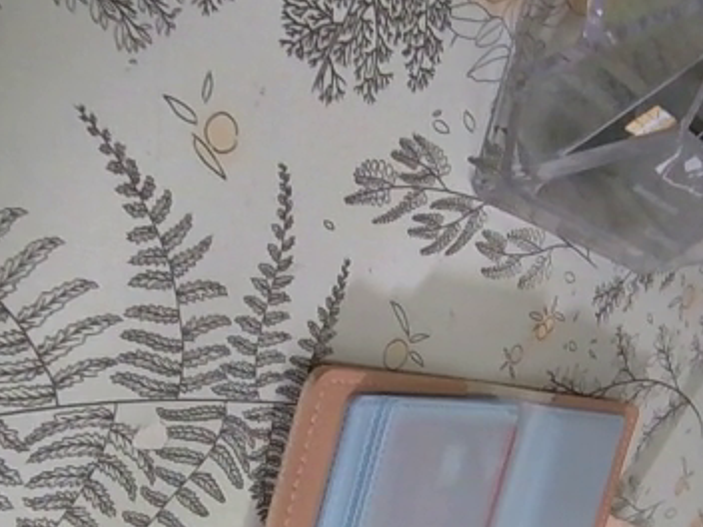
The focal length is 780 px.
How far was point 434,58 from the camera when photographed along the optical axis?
18.1 centimetres

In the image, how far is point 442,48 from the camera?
0.596 feet

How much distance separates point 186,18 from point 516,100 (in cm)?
9.3

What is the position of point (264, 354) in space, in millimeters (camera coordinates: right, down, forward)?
(-18, 19, 160)

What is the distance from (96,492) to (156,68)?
0.076 meters

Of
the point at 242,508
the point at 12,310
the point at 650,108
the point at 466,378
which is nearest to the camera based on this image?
the point at 12,310

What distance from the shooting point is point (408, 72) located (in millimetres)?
176

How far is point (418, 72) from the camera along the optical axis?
17.8 centimetres

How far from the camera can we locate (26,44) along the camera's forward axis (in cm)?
11.6

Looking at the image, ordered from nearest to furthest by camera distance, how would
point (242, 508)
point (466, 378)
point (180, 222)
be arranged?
1. point (180, 222)
2. point (242, 508)
3. point (466, 378)

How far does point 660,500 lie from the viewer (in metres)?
0.326

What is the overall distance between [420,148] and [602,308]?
0.107 meters

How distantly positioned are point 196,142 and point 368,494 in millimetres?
86

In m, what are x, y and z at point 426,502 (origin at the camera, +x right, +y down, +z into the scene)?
(0.018, 0.059, 0.189)

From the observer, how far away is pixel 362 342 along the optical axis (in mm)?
181

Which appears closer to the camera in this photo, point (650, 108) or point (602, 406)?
point (650, 108)

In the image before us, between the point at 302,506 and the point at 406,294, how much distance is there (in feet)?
0.182

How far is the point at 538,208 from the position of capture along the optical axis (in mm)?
208

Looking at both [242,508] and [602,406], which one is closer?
[242,508]

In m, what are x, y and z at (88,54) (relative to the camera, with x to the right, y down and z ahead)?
(-0.042, -0.033, 0.123)

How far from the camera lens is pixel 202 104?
0.458 ft

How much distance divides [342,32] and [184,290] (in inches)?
2.39

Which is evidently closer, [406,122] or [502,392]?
[406,122]
